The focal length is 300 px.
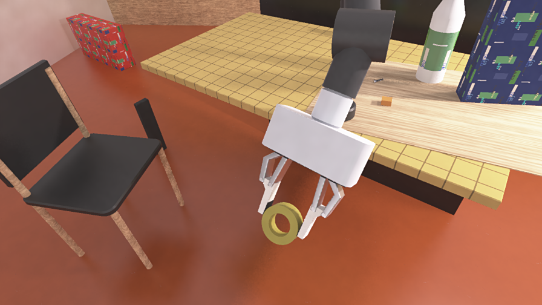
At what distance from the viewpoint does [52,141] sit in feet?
4.32

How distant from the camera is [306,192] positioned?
1.74m

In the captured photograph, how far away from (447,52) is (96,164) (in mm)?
1391

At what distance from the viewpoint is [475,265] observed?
1.37 metres

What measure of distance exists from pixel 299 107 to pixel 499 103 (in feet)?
1.73

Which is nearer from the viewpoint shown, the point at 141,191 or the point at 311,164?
the point at 311,164

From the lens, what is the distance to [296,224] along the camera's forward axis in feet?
1.31

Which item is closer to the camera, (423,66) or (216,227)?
(423,66)

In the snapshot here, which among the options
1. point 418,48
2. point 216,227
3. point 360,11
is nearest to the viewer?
point 360,11

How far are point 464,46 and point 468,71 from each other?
0.41 meters

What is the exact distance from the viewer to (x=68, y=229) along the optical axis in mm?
1649

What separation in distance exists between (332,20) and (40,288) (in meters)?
1.82

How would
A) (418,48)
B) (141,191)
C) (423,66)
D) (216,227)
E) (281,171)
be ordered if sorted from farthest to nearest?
1. (141,191)
2. (216,227)
3. (418,48)
4. (423,66)
5. (281,171)

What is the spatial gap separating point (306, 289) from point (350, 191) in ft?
2.04

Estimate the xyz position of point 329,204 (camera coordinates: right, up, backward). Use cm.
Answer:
(7.3, -6.4, -37.4)

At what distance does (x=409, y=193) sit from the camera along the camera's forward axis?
1.66 meters

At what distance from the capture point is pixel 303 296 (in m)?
1.31

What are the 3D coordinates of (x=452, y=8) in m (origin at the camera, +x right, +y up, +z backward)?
(0.461, 0.366, -0.774)

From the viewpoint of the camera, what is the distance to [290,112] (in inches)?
14.68

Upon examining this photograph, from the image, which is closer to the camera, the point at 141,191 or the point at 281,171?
the point at 281,171

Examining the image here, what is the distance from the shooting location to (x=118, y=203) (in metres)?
1.17

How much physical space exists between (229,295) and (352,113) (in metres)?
0.99

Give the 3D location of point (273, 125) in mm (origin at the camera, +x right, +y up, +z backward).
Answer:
(3, 34, -384)
